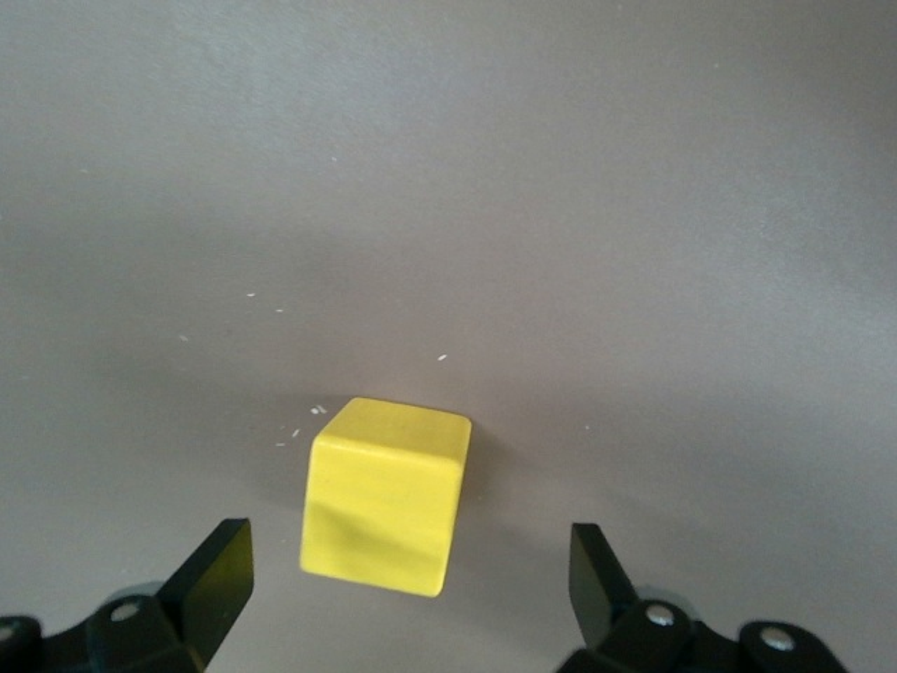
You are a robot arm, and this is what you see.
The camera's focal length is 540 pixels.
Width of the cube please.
4.9 centimetres

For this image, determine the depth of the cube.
17.2 centimetres

